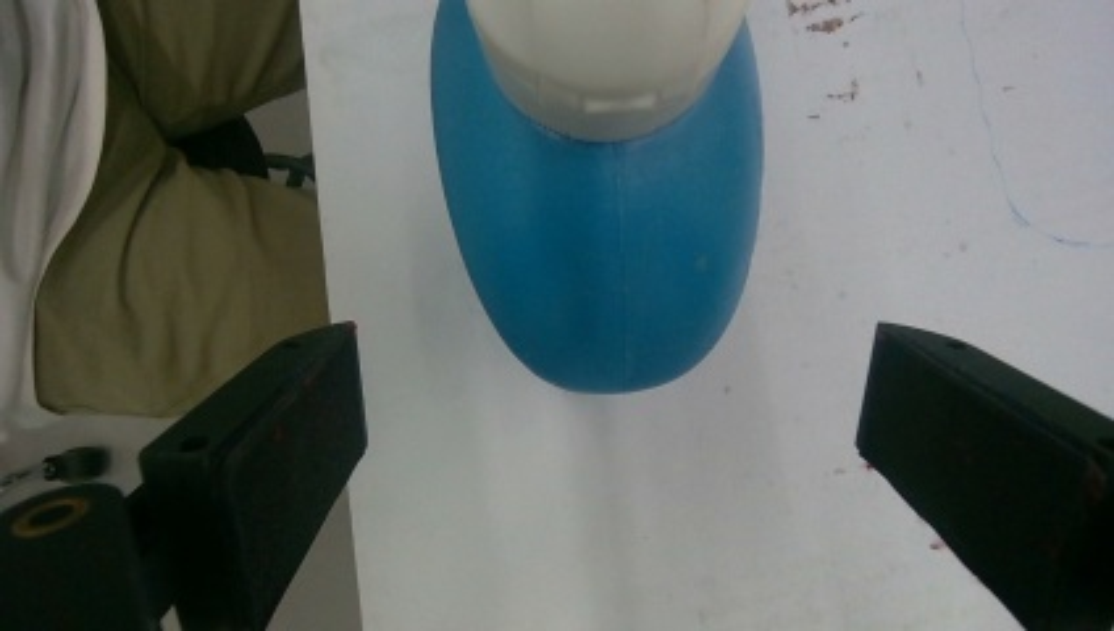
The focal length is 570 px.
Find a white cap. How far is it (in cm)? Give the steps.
Pixel: (605, 64)
Edges: (492, 70), (713, 70)
Size in pixels = 713 − 492 = 221 px
Real size ≈ 2.5 cm
Depth = focal length × real size / size in pixels = 570 × 2.5 / 221 = 6.4 cm
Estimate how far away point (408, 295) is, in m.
0.25
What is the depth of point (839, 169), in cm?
25.1
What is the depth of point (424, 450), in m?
0.24
